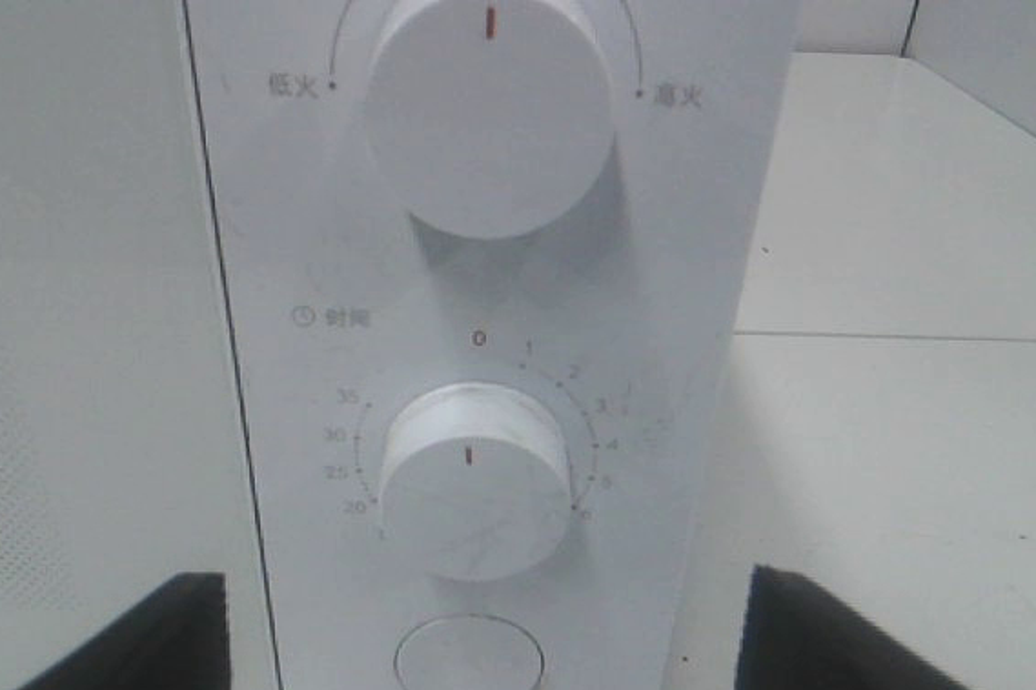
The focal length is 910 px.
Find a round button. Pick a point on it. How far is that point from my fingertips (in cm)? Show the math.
Where the fingertips would meet: pixel (483, 636), depth: about 12.0 cm
Round button: pixel (467, 663), depth: about 22.4 cm
Ahead = object depth - fingertip depth = 22.4 - 12.0 = 10.4 cm
Right of the fingertips: about -0.4 cm
Down from the fingertips: about 3.4 cm
Straight-line distance = sqrt(ahead^2 + right^2 + down^2) = sqrt(10.4^2 + (-0.4)^2 + 3.4^2) = 10.9 cm
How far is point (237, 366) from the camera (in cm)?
18.0
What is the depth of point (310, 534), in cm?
20.3
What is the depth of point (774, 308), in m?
0.496
